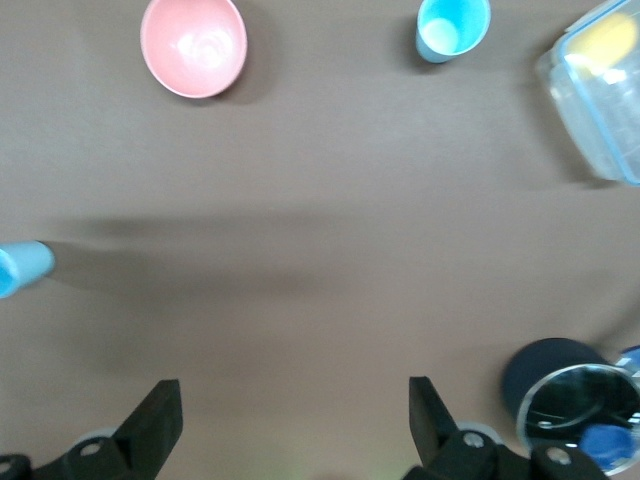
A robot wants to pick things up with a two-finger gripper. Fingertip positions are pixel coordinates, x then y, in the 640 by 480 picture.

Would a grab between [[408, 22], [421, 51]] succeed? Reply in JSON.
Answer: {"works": false, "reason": "finger_hits_object"}

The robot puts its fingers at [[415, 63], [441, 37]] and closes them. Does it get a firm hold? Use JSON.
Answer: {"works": true}

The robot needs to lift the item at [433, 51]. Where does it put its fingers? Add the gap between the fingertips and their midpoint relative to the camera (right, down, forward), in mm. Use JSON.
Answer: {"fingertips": [[417, 56], [433, 41]], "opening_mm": 26, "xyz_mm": [129, -239, 478]}

